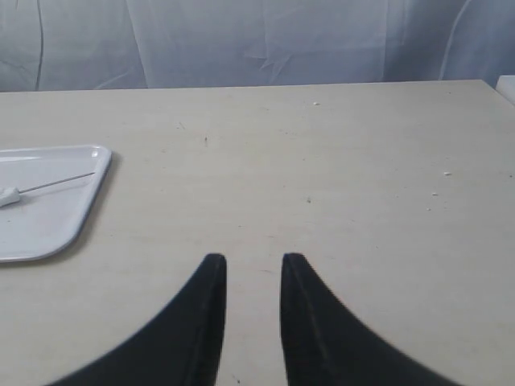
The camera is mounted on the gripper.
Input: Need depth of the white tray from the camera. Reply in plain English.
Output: 40.1 cm or so.
